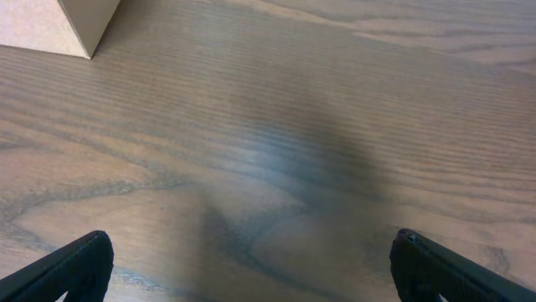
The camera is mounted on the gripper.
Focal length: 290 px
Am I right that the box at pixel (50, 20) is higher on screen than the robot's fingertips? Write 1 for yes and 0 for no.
1
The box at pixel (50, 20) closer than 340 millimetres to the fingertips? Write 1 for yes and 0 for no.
1
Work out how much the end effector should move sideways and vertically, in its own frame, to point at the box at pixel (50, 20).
143 millimetres left, then 69 millimetres up
